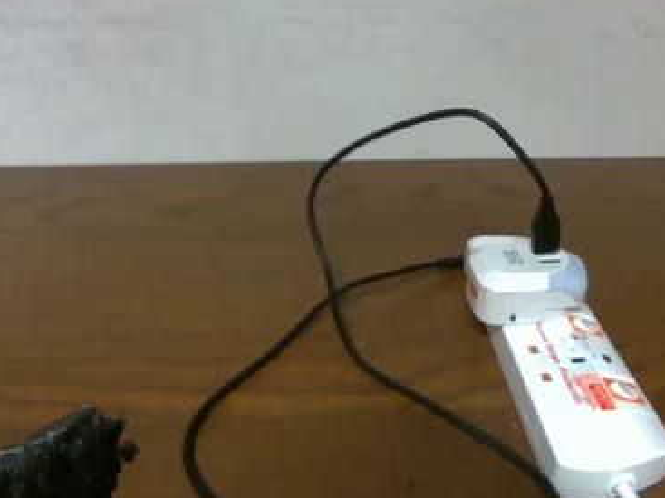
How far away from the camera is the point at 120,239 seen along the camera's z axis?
493mm

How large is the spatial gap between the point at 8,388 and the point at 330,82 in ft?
1.252

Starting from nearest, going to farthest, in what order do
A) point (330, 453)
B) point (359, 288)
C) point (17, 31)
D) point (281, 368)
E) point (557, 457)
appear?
point (557, 457), point (330, 453), point (281, 368), point (359, 288), point (17, 31)

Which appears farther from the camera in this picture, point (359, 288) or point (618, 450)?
point (359, 288)

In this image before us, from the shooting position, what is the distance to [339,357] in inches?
14.17

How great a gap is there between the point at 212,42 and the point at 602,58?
0.385 metres

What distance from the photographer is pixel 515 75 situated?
0.580 metres

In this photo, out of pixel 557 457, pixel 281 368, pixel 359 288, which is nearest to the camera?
pixel 557 457

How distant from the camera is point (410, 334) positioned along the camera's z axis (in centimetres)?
37.7

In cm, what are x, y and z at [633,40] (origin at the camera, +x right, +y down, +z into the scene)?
(30.4, -21.1, 56.1)

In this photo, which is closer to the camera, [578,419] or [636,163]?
[578,419]

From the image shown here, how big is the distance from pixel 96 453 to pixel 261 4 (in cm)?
51.9

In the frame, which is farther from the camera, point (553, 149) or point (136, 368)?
point (553, 149)

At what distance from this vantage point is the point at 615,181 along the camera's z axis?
22.43 inches

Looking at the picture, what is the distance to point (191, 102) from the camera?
59.2 centimetres

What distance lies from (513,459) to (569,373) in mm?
56

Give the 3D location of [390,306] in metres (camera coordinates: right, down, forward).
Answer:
(0.041, 0.040, 0.403)

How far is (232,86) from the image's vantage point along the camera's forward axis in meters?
0.585

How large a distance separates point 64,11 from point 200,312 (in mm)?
328

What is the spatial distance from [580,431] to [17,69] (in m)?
0.570

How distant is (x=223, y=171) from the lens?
0.607 m

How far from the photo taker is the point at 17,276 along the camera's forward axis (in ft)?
1.490

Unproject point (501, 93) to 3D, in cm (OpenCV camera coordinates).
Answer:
(17.4, -16.1, 59.0)
